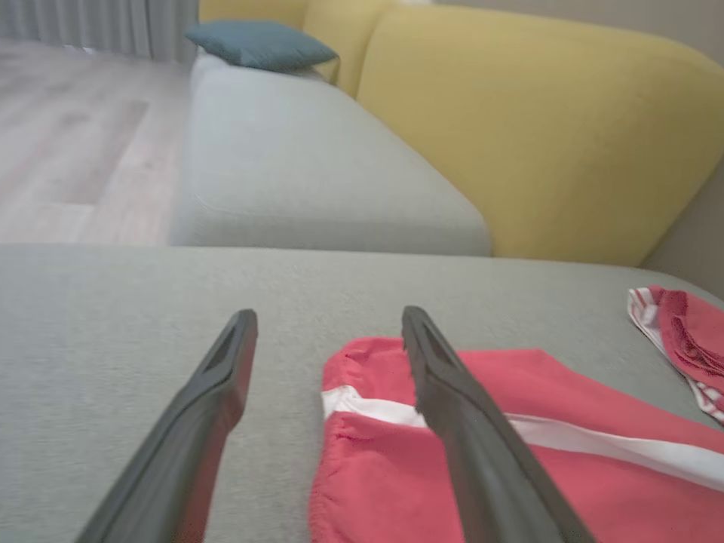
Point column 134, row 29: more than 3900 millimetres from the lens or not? no
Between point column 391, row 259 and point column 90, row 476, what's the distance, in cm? 33.4 centimetres
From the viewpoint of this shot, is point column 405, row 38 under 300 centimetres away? yes
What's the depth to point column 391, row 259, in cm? 43.0 centimetres
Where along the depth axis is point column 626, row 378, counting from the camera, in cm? 34.0 centimetres
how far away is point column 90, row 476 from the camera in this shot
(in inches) 6.7 inches
